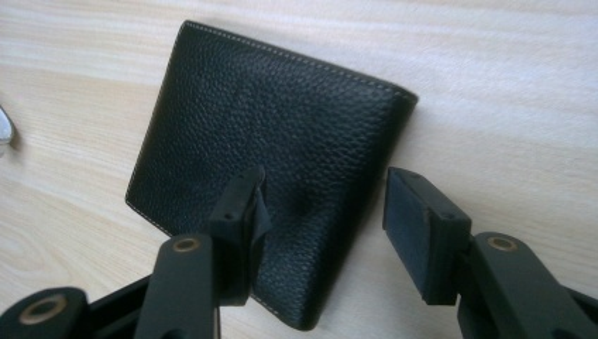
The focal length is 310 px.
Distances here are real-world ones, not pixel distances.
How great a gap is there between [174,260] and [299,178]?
0.048 meters

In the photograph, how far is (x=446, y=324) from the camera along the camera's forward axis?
0.112 meters

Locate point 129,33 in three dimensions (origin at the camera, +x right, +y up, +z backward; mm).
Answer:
(-96, 77, -173)

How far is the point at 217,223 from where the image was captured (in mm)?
69

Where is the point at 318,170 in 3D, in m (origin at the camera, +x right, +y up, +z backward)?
(0.007, 0.000, -0.109)

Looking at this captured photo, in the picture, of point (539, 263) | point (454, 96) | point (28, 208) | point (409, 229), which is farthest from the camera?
point (28, 208)

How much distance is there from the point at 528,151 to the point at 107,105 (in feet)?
0.674

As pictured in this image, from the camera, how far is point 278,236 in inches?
4.11

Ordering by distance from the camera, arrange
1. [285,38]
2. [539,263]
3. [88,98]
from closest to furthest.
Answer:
[539,263], [285,38], [88,98]

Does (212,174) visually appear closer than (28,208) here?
Yes

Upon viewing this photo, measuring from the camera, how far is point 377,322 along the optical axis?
122 millimetres

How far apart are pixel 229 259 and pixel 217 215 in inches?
0.41

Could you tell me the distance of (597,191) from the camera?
9.1 centimetres

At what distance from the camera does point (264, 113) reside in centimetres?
10.6

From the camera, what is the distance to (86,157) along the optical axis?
18.7 cm

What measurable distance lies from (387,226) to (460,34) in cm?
7.1

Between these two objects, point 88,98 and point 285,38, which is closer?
point 285,38

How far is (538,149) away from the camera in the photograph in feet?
0.316

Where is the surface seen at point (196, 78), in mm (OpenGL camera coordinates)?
(-42, 37, -125)

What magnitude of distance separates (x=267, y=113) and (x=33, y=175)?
0.669 ft

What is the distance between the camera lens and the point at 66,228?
195mm

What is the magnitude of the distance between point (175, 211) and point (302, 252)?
2.36 inches

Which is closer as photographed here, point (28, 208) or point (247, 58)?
point (247, 58)
